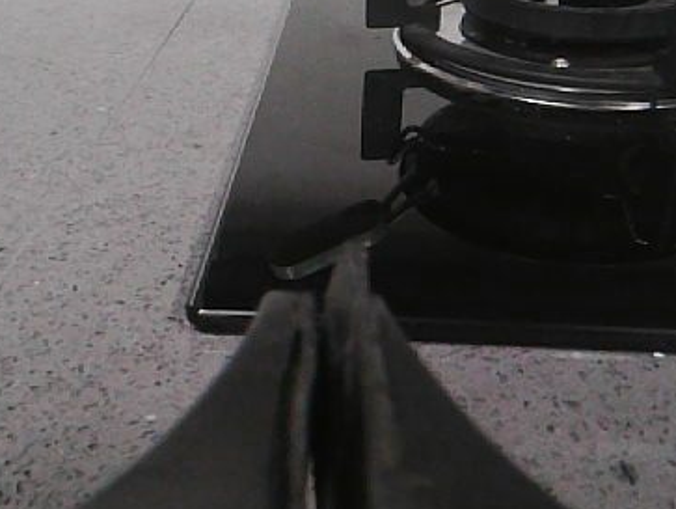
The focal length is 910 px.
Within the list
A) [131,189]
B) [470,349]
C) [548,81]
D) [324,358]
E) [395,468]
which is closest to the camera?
[395,468]

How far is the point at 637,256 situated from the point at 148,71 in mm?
250

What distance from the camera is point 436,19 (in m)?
0.43

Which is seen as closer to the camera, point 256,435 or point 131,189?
point 256,435

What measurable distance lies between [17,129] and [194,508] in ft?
1.08

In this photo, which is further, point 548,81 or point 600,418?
point 548,81

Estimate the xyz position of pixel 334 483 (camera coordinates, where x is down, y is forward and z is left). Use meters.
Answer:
(0.024, 0.102, 0.000)

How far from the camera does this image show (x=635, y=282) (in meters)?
0.27

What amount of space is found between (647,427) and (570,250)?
7.3 cm

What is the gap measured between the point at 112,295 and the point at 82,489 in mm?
75

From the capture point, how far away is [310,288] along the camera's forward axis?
0.27m

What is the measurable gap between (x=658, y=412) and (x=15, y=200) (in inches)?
8.55

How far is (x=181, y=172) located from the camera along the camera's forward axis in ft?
1.11

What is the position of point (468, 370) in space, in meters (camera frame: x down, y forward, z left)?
(0.030, 0.242, -0.034)

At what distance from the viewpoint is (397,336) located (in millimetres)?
106

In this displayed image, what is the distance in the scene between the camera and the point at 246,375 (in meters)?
0.10

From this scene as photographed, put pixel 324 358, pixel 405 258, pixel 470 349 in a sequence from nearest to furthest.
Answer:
pixel 324 358 < pixel 470 349 < pixel 405 258

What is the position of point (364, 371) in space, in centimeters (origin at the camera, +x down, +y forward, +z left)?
(1.2, 9.7, -0.3)

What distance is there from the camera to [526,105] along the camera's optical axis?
379 millimetres

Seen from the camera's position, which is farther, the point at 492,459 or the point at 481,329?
the point at 481,329

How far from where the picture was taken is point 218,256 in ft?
0.92

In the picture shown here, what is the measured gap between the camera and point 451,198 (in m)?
0.31

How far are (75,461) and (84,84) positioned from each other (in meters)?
0.24
